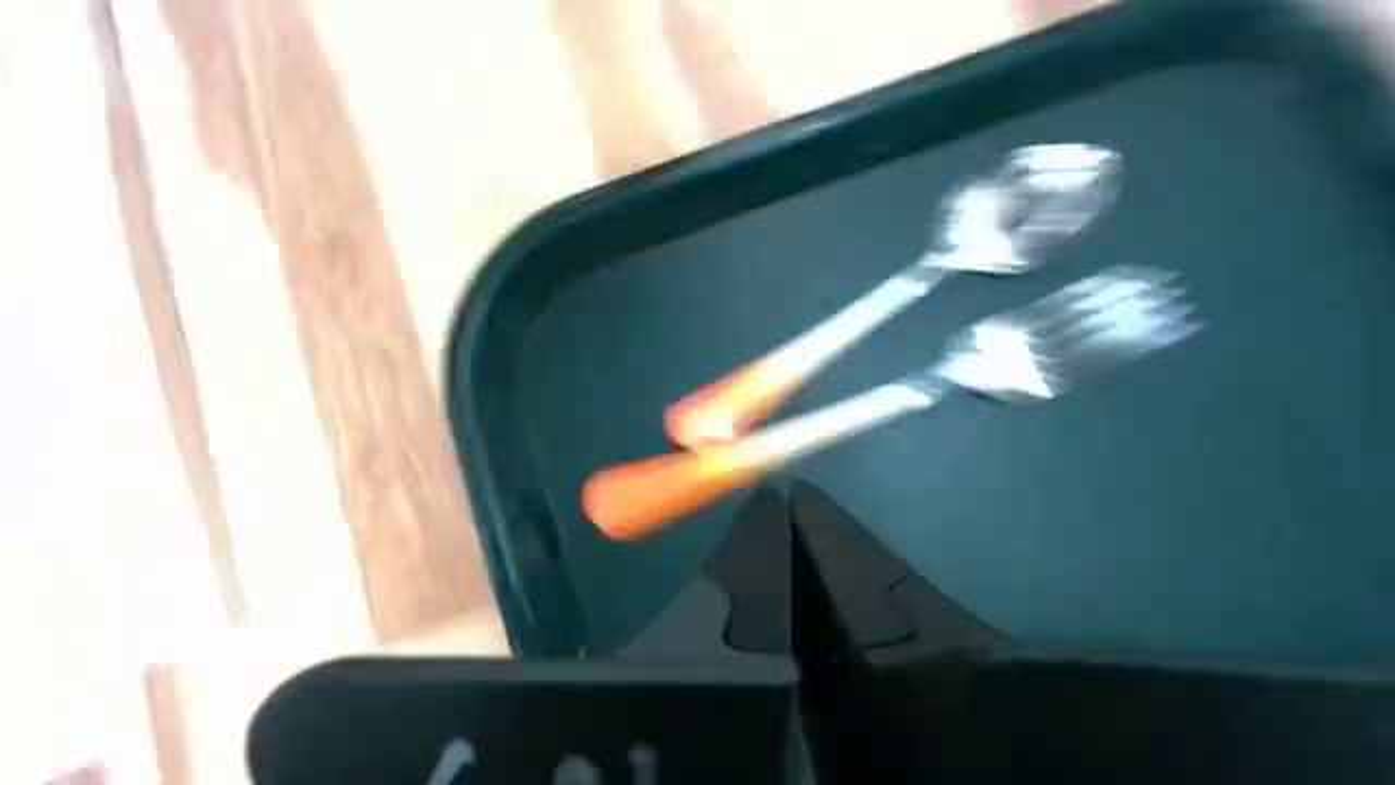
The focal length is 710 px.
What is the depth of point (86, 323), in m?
0.321
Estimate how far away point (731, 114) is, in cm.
31.0
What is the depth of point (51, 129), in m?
0.351
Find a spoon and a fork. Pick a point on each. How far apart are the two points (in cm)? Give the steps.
Spoon: at (1034, 203), depth: about 28.2 cm
Fork: at (1019, 358), depth: about 26.6 cm
Difference across the image: about 6.5 cm
Depth difference = 28.2 - 26.6 = 1.6 cm
Straight-line distance = sqrt(difference across the image^2 + depth difference^2) = sqrt(6.5^2 + 1.6^2) = 6.7 cm
